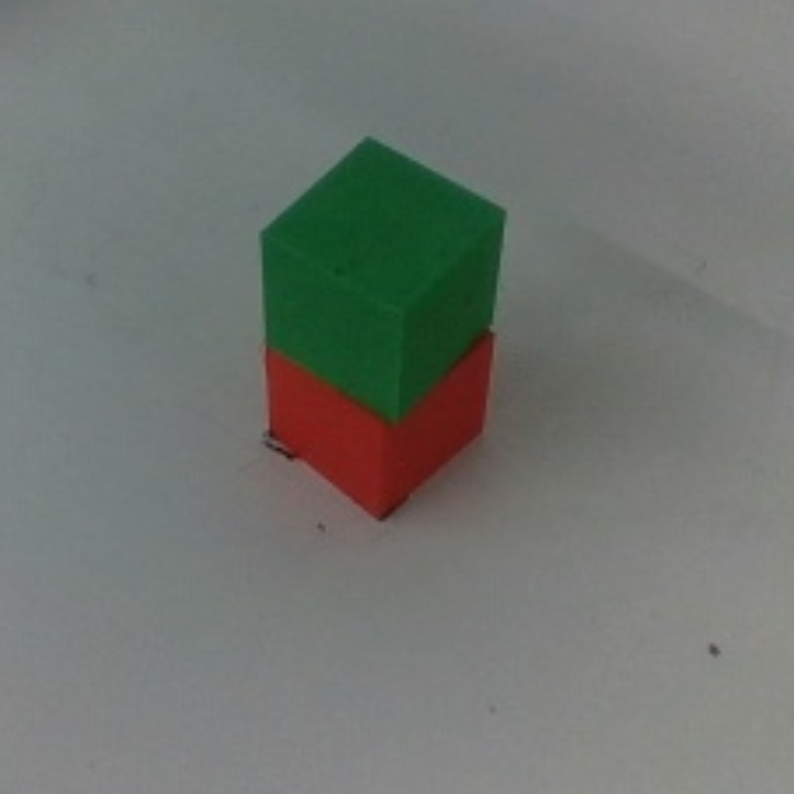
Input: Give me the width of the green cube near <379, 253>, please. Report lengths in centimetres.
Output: 6.7 cm.
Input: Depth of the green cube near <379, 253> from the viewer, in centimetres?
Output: 42.8 cm.
